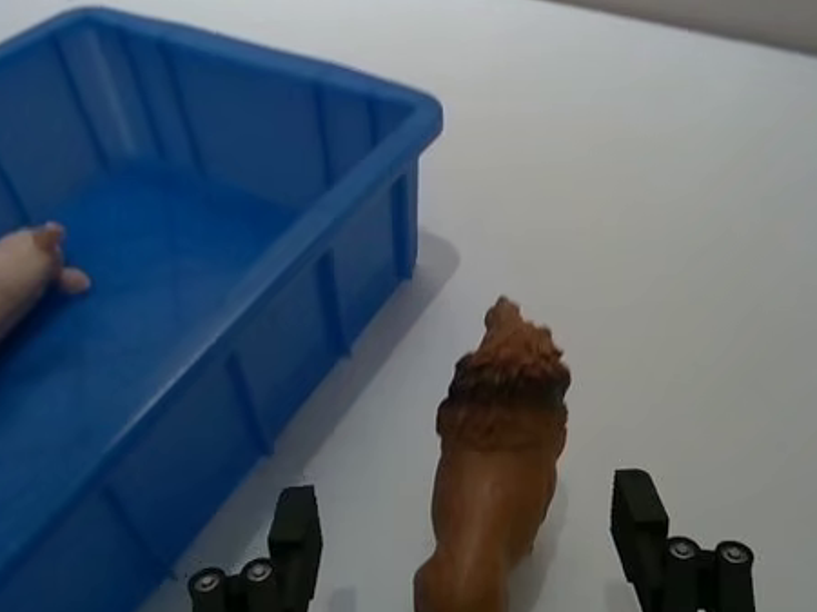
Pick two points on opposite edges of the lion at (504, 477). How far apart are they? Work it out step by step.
Actual size ≈ 3.1 cm
Endpoints: (438, 468), (555, 484)
Size in pixels = √((555 - 438)² + (484 - 468)²) = 118 px
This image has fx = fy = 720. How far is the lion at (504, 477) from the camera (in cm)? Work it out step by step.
Depth = focal length · actual size / size in pixels = 720 · 3.1 / 118 = 18.9 cm
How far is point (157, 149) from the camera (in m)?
0.333
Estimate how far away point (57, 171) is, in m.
0.308
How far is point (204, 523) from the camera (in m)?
0.217
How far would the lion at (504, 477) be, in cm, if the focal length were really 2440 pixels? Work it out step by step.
Depth = focal length · actual size / size in pixels = 2440 · 3.1 / 118 = 64.1 cm
